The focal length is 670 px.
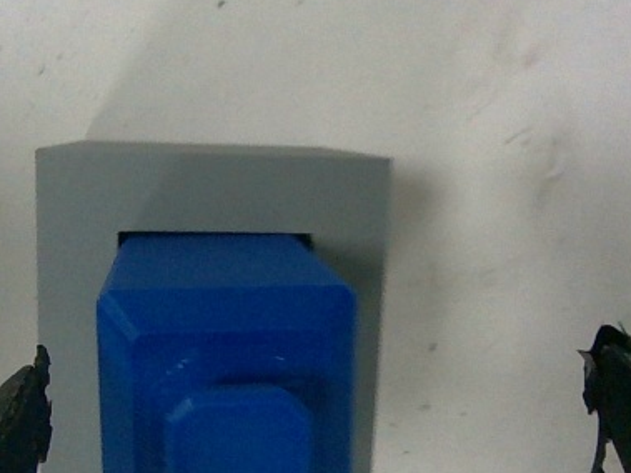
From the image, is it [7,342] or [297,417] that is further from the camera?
[7,342]

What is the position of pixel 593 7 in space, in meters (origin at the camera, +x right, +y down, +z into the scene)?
(0.106, -0.088, 0.265)

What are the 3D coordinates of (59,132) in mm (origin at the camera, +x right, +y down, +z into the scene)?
(-89, -36, 221)

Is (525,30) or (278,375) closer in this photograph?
(278,375)

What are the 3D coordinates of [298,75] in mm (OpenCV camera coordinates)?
(-6, -57, 236)

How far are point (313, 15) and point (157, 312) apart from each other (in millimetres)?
158

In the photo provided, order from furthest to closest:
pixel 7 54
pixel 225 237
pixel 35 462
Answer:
pixel 7 54, pixel 225 237, pixel 35 462

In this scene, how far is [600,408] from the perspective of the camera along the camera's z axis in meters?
0.108

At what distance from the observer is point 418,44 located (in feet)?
0.805

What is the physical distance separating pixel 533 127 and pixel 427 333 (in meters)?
0.090

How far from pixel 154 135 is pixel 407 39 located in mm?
98

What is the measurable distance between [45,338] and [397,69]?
15.5cm

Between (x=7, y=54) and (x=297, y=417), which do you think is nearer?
(x=297, y=417)

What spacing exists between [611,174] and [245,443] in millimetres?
228

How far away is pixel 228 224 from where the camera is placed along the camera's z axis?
0.165 m

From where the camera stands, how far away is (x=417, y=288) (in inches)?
10.50

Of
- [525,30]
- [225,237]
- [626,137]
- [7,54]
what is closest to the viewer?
[225,237]

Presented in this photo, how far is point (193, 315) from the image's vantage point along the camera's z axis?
0.107 metres

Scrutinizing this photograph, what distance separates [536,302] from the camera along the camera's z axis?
0.920ft

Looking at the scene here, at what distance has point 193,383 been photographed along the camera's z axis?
0.105m

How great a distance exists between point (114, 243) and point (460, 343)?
163mm

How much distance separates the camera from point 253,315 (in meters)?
0.109

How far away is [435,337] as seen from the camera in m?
0.273
